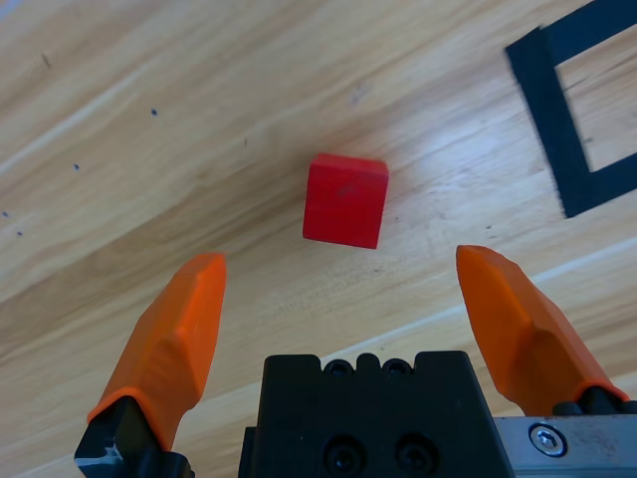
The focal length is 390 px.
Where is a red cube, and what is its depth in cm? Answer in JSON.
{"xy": [345, 199], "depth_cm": 19.7}
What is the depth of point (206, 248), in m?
0.26
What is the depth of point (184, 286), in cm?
11.1
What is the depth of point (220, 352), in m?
0.29
